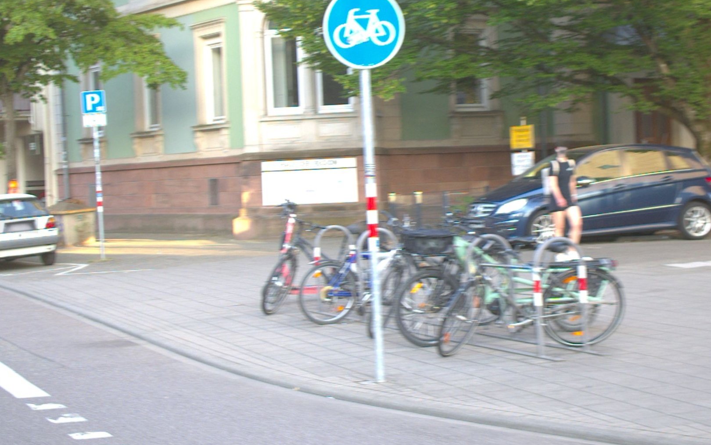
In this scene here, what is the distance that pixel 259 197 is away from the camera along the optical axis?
1262 inches

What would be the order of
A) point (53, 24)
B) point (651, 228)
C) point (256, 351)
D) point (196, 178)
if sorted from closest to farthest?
point (256, 351) < point (651, 228) < point (53, 24) < point (196, 178)

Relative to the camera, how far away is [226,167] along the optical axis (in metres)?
35.3

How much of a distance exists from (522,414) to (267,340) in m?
5.19

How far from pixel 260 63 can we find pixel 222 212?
15.8 ft

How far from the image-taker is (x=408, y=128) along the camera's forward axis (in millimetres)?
33029

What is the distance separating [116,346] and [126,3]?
725 inches

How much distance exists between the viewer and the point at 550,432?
927 cm

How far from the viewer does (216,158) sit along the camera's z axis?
35866mm

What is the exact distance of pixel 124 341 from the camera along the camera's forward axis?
1548cm

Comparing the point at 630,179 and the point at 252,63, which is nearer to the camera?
the point at 630,179

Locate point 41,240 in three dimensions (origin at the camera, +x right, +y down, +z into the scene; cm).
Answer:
(-588, 33, 2811)

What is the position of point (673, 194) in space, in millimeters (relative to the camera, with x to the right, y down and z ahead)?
(5086, -449, 24195)

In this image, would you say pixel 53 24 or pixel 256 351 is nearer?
pixel 256 351

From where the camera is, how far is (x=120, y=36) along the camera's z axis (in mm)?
34129

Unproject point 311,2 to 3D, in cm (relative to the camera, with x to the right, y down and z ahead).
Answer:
(-75, -377, 2599)

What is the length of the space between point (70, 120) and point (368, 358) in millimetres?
31228

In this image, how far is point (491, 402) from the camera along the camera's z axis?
1046 centimetres

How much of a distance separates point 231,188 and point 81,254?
16.8 ft

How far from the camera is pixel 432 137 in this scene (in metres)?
33.5

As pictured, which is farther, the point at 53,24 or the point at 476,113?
the point at 476,113

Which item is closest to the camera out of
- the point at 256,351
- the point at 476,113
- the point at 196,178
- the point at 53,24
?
the point at 256,351

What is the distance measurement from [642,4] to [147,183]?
58.0 ft
